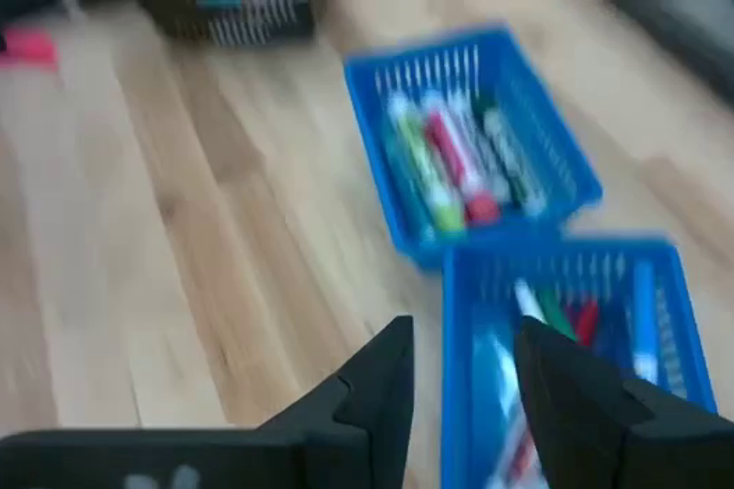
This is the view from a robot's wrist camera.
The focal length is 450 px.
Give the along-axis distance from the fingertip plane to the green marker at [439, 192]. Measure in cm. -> 17.0 cm.
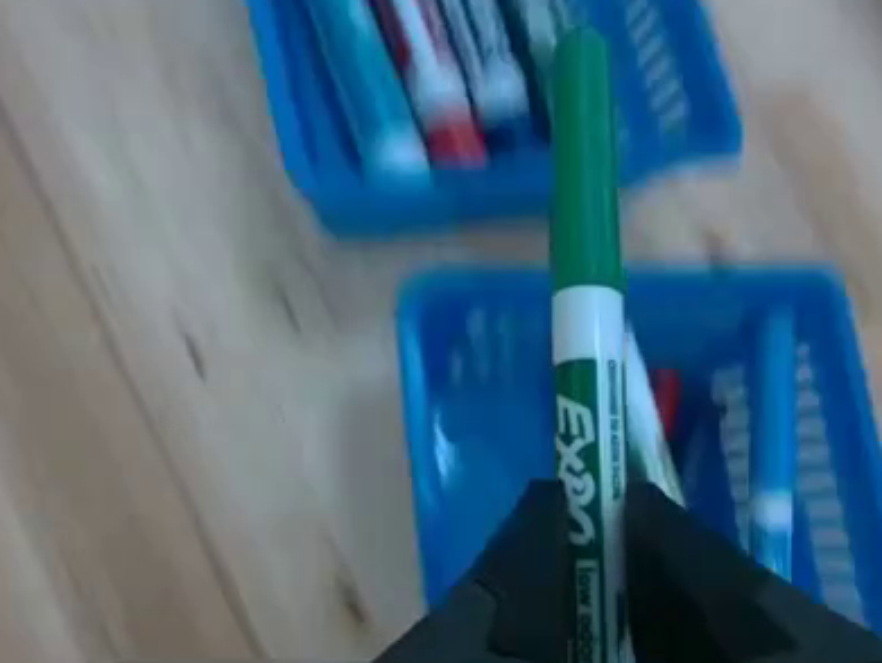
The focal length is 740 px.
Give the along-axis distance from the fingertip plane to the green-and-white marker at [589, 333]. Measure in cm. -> 0.6 cm.
